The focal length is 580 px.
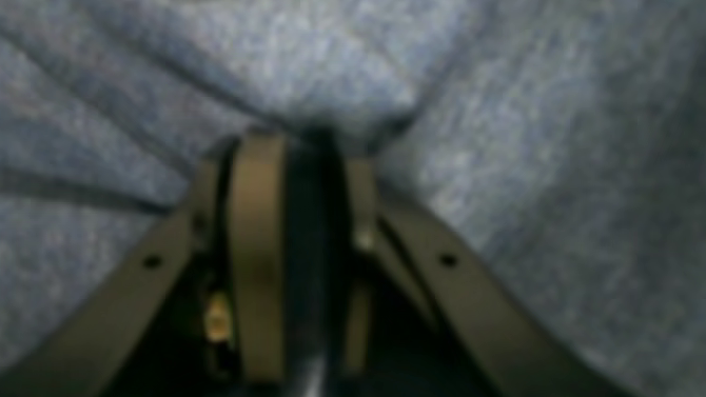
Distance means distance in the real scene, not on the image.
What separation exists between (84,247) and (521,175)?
0.078 meters

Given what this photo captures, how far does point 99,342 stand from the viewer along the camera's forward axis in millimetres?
61

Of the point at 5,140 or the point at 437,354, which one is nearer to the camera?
the point at 437,354

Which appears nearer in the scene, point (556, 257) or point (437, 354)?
point (437, 354)

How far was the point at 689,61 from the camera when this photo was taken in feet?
0.333

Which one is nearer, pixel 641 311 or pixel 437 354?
pixel 437 354

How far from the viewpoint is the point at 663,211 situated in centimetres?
10.0

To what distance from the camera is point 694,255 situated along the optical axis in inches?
3.85

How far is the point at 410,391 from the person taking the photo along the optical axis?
7.8cm

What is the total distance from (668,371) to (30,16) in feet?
0.408

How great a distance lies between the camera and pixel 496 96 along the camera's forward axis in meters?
0.101

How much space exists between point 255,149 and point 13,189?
0.048 metres

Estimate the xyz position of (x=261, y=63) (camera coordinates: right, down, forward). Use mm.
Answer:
(-16, -23, 97)

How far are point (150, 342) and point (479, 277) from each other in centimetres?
4.1

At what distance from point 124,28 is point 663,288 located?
10.1cm

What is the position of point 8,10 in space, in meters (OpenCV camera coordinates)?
(-0.063, -0.034, 0.100)

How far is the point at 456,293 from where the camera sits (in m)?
0.072

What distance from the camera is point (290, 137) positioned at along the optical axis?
0.101 metres

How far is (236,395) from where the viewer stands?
96mm

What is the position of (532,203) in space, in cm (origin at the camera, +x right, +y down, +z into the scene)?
(3.1, 0.1, 10.3)

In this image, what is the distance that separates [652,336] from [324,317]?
54 millimetres
